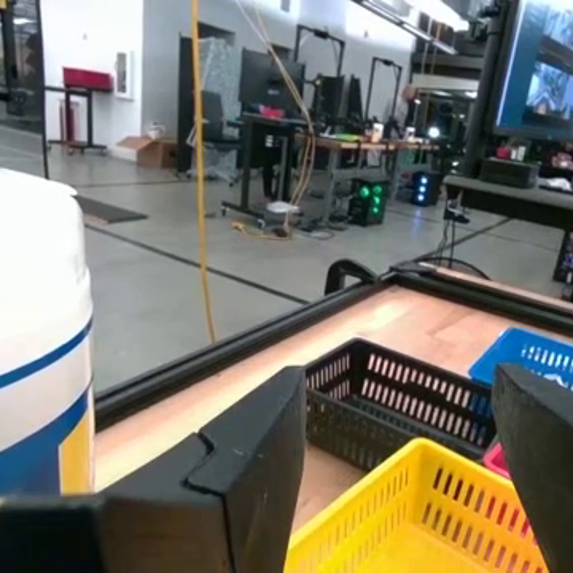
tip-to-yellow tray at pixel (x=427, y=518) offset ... Right by 39 millimetres; down by 188 millimetres; forward by 158 millimetres.
